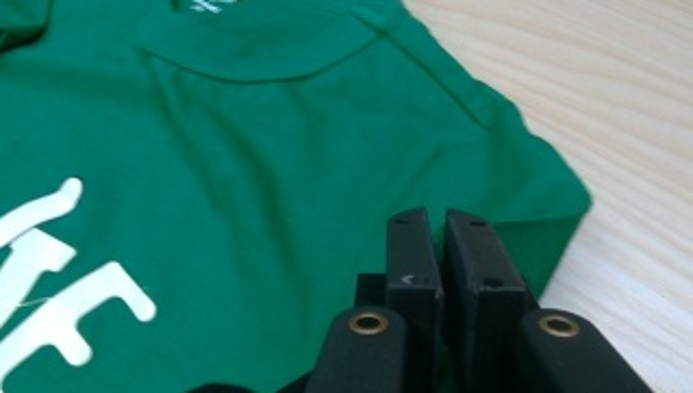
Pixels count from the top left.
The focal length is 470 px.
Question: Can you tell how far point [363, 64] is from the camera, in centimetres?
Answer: 18.2 cm

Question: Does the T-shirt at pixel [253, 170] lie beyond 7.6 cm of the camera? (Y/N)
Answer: Y

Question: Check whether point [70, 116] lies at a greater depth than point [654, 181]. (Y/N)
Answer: Y

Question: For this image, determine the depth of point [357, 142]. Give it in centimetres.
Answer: 16.8 cm

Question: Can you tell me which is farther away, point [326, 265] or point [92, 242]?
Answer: point [92, 242]

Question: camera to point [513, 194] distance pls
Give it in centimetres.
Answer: 14.3 cm

